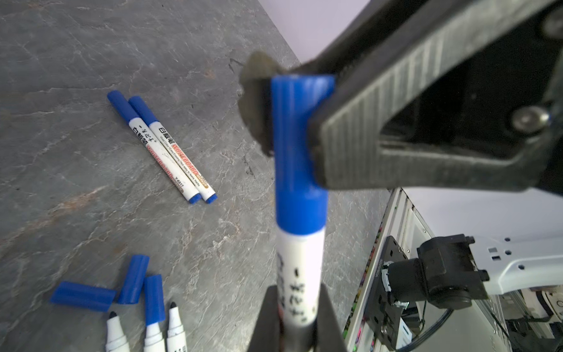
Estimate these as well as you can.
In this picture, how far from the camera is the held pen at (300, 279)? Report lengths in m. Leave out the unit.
0.06
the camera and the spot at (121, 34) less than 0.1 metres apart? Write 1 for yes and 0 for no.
0
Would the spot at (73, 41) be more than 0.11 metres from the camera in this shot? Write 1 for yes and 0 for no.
1
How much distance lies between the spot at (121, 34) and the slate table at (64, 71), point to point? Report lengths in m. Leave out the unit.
0.09
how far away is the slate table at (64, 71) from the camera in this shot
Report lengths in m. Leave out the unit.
0.22
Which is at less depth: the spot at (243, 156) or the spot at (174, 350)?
spot at (174, 350)
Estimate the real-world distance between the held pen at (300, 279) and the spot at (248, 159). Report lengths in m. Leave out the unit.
0.27
